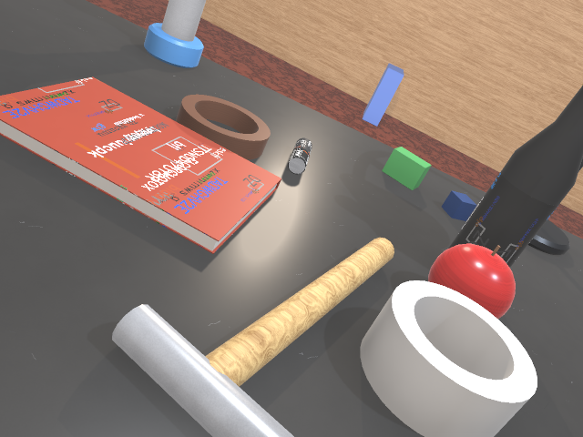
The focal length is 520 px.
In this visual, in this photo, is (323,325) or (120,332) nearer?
(120,332)

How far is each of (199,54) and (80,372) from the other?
22.75 inches

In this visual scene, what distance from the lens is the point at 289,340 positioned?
326 millimetres

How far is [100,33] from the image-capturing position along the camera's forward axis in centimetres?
72.2

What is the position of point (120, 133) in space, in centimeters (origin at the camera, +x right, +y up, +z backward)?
(-15.6, 7.8, -47.2)

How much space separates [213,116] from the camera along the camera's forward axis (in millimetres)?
621

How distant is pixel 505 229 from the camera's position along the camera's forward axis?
0.483m

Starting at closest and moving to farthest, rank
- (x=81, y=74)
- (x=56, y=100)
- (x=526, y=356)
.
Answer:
(x=526, y=356)
(x=56, y=100)
(x=81, y=74)

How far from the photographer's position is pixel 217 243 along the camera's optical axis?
0.404 m

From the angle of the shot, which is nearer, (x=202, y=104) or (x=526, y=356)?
(x=526, y=356)

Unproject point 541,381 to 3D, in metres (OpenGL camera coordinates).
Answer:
(0.212, -0.139, -0.438)

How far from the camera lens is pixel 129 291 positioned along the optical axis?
0.330m

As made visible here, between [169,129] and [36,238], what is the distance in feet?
0.709

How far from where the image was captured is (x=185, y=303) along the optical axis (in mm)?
342

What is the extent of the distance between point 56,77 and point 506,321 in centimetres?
52.2

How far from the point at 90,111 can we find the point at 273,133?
24.9 centimetres

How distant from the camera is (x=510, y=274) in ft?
1.433

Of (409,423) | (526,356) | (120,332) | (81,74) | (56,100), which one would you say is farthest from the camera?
(81,74)

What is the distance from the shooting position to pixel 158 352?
270 mm

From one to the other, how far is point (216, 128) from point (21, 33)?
277 millimetres

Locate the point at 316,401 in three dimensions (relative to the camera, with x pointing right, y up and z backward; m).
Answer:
(0.015, -0.112, -0.317)

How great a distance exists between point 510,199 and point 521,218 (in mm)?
19
